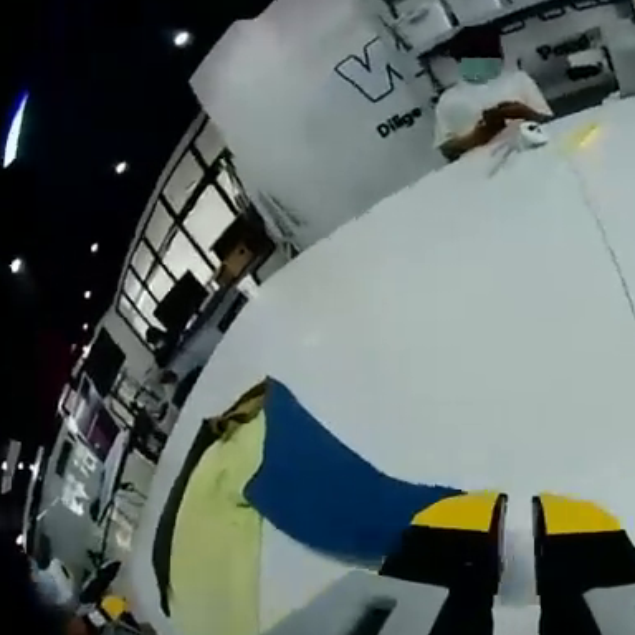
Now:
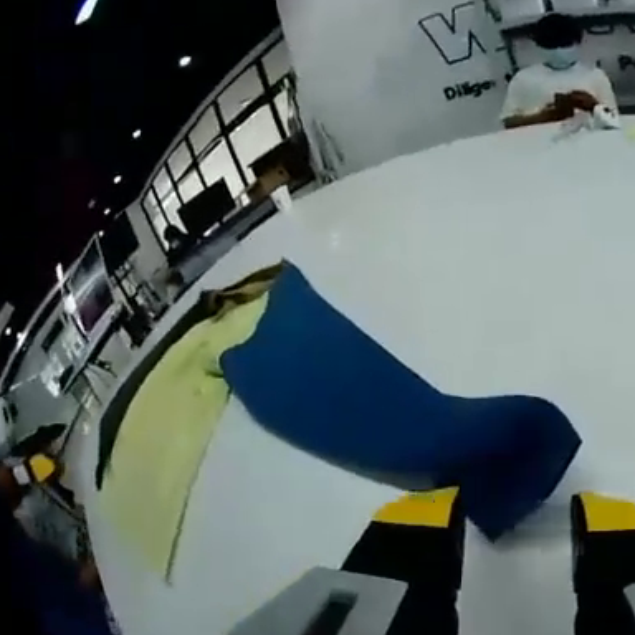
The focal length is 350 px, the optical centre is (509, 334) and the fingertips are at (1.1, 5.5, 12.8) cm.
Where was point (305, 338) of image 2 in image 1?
[305, 455]
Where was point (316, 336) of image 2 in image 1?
[313, 451]
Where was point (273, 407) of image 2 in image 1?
[300, 522]
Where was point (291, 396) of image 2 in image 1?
[311, 509]
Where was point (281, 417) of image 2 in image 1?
[309, 530]
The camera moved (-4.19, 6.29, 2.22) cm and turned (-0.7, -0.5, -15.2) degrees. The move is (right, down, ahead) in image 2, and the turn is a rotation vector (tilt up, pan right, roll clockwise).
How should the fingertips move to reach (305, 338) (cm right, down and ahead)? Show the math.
Match in image 1: (305, 455)
Lens distortion: too large to triangulate
Depth by eye: about 26.2 cm
Right of the camera: about -17.4 cm
Down from the camera: about 0.3 cm
From the fingertips = (right, down, depth) - fingertips = (-17.4, 0.3, 26.2) - (1.1, 5.5, 12.8) = (-18.5, -5.2, 13.4) cm
Would closing now pinch that exact spot? no
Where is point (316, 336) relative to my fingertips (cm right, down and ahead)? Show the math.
Match in image 1: (313, 451)
Lens distortion: too large to triangulate
Depth by eye: about 25.9 cm
Right of the camera: about -16.0 cm
Down from the camera: about 0.2 cm
From the fingertips = (right, down, depth) - fingertips = (-16.0, 0.2, 25.9) - (1.1, 5.5, 12.8) = (-17.1, -5.3, 13.1) cm
Would closing now pinch that exact spot? no
